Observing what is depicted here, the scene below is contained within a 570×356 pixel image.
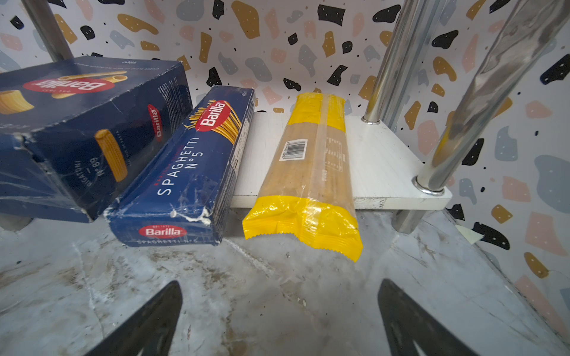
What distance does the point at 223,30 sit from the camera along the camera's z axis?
376 mm

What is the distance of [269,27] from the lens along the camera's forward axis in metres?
0.37

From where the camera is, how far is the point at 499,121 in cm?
27.7

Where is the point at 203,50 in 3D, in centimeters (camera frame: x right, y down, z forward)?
(-15.3, -23.5, 39.7)

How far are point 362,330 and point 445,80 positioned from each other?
40.3 centimetres

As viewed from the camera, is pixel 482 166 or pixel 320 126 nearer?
pixel 320 126

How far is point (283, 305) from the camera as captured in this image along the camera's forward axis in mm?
181

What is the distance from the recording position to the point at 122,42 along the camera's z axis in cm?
39.0

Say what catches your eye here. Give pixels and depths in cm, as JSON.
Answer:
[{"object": "crinkly yellow-ended bag", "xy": [308, 172], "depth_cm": 17.4}, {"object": "scuffed cardboard wide blue box", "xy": [93, 123], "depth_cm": 15.0}, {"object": "slim blue box", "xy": [191, 166], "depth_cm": 15.3}]

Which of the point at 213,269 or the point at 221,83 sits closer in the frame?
the point at 213,269

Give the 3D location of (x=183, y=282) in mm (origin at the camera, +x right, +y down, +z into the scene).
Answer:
(-92, 94, 190)

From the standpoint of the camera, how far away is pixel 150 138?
0.21m

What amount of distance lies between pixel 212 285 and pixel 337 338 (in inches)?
4.64

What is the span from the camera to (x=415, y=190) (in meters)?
0.21

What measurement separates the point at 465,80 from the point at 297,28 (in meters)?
0.29

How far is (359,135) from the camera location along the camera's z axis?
29.7cm

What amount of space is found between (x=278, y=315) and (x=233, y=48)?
42.2 cm

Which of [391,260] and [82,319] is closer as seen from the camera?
[82,319]
